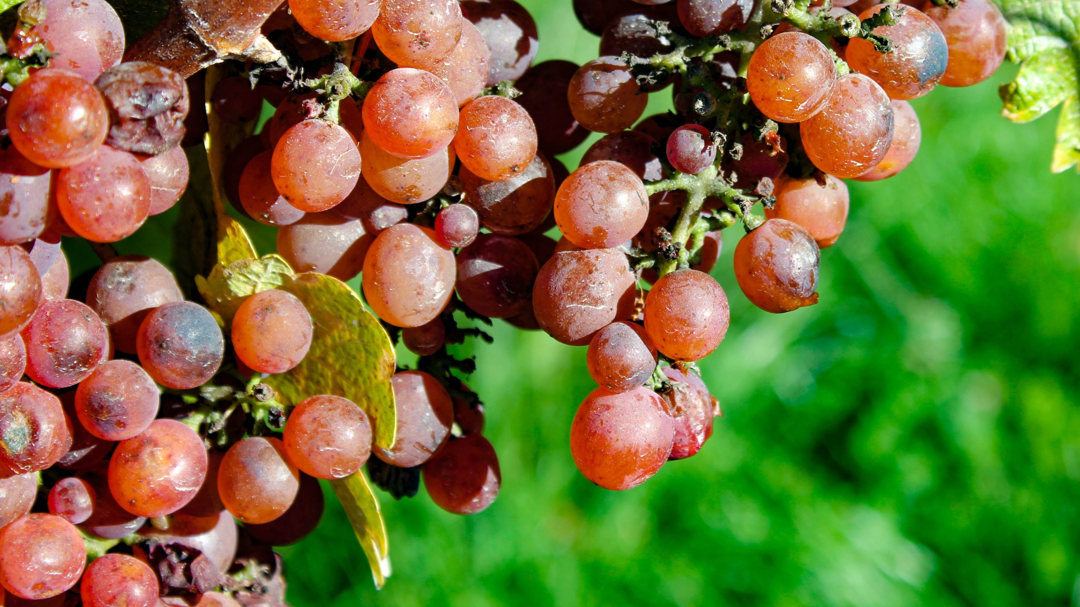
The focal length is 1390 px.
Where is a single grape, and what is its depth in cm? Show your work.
Pixel: (850, 128)
Edge pixels: (827, 172), (874, 82)
Size in pixels = sqrt((874 - 827)^2 + (172 - 82)^2) = 102 px
Physical size: about 1.5 cm
Depth = focal length * physical size / size in pixels = 1390 * 1.5 / 102 = 20.4 cm
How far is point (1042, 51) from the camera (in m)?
0.247
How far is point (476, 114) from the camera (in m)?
0.207
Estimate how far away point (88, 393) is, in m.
0.199
